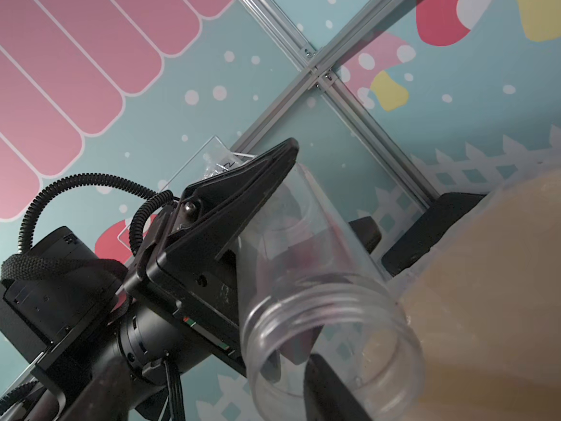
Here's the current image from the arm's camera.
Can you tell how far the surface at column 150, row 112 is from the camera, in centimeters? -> about 57.7 centimeters
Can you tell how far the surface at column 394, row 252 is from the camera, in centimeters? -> about 69.4 centimeters
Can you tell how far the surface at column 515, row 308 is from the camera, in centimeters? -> about 25.7 centimeters
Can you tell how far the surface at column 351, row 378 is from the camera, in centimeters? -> about 15.5 centimeters
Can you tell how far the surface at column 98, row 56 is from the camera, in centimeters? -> about 54.4 centimeters
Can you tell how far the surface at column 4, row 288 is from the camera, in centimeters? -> about 18.1 centimeters
